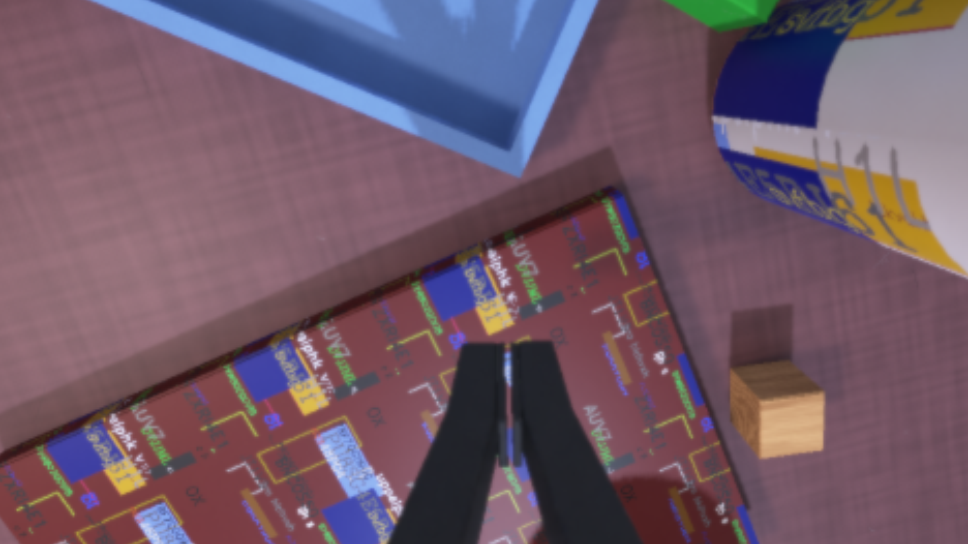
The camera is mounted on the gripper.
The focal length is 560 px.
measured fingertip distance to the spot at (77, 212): 14.1 centimeters
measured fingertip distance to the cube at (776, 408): 10.2 centimeters
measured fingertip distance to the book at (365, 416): 7.2 centimeters
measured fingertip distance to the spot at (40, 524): 16.7 centimeters
